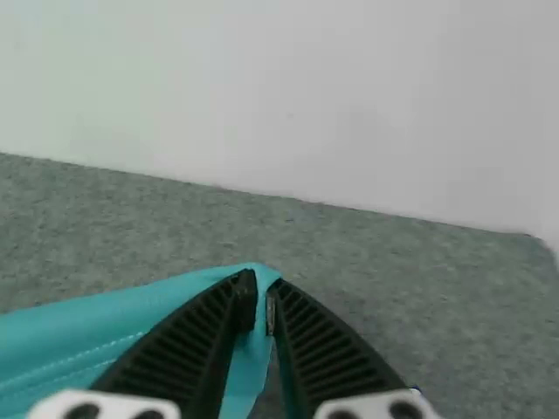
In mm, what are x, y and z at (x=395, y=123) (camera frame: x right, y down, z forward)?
(143, -99, 475)

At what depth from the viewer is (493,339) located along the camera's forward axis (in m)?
0.428

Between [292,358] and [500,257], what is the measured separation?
0.508m

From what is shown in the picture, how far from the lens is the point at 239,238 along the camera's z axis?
0.468m

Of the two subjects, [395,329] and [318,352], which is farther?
[395,329]

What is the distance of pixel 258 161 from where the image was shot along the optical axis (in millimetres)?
522

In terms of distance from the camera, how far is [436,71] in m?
0.427

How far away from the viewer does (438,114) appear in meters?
0.465

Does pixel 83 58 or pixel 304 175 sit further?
pixel 304 175

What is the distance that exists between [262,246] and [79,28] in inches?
11.52

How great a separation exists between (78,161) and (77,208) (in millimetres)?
89

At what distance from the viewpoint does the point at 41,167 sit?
500 millimetres

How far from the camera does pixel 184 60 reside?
42.0 cm

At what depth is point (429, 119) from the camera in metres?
0.469

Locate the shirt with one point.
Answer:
(106, 332)

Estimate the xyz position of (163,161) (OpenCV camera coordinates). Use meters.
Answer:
(-0.148, -0.058, 0.523)

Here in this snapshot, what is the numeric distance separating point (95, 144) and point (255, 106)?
0.212 meters

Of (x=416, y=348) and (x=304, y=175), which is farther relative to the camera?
(x=304, y=175)
